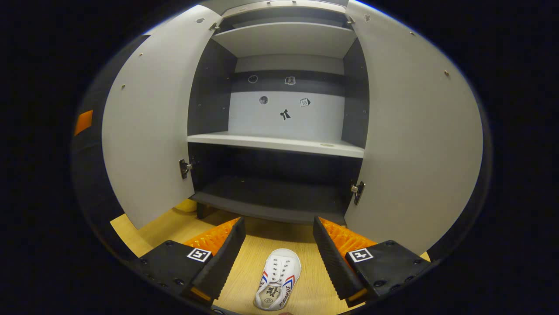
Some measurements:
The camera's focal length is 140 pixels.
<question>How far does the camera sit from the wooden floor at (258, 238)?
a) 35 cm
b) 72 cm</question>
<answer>a)</answer>
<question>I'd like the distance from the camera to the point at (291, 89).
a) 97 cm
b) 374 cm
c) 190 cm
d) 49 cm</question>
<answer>d)</answer>
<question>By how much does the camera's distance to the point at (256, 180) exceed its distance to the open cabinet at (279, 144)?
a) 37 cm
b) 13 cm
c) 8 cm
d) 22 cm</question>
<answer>d)</answer>
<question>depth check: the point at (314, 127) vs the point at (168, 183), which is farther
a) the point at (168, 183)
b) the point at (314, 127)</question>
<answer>b)</answer>
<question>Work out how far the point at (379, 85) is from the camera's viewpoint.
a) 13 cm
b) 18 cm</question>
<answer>b)</answer>
